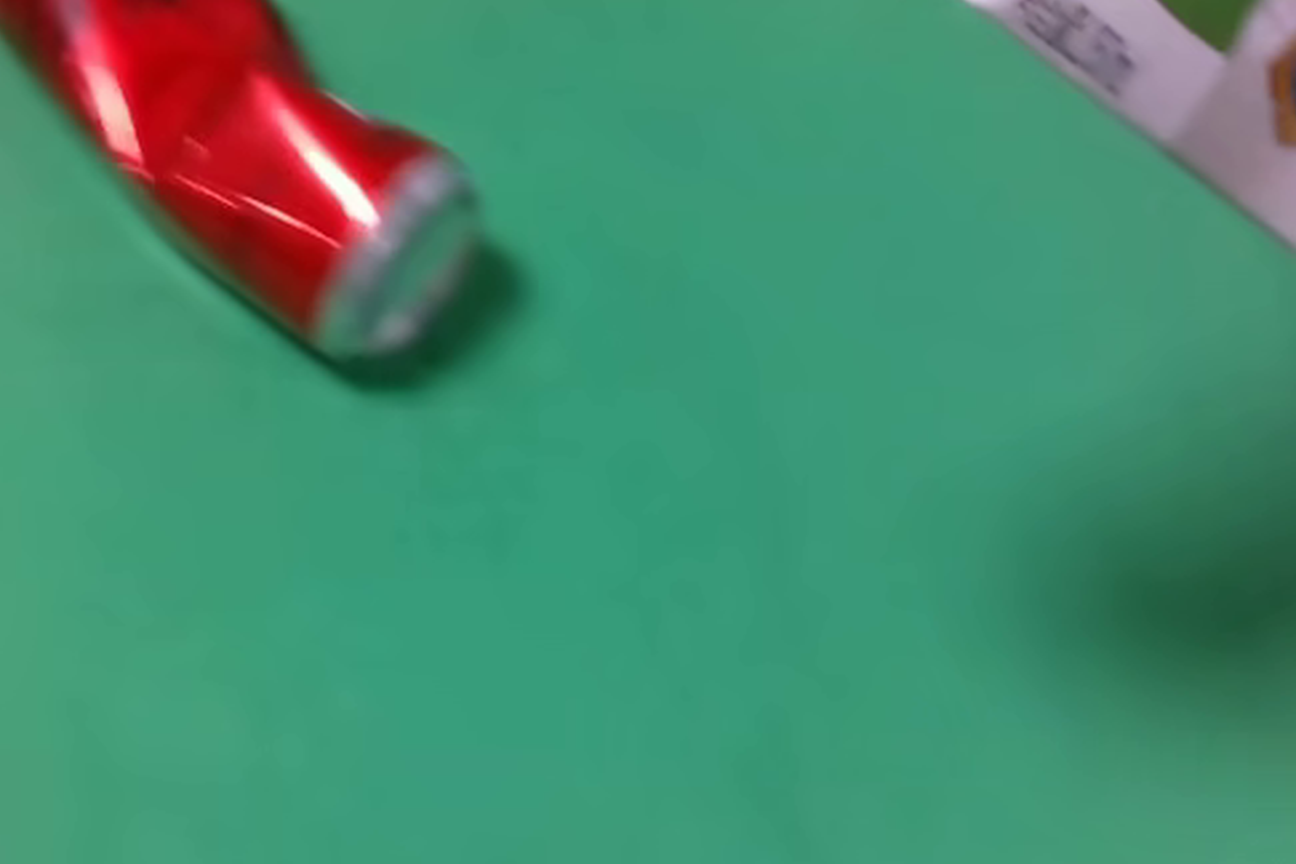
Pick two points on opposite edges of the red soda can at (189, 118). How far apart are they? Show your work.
Physical span ≈ 5.0 cm
Edge pixels: (125, 180), (284, 27)
Apparent span = √((284 − 125)² + (180 − 27)²) = 221 px
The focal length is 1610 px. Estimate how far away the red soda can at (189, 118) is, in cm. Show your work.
Distance = focal length × physical span / apparent span = 1610 × 5.0 / 221 = 36.4 cm
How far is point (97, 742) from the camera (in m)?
0.34
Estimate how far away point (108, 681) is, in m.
0.34
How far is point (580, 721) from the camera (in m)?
0.36
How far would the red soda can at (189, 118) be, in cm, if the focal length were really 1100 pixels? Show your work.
Distance = focal length × physical span / apparent span = 1100 × 5.0 / 221 = 24.9 cm
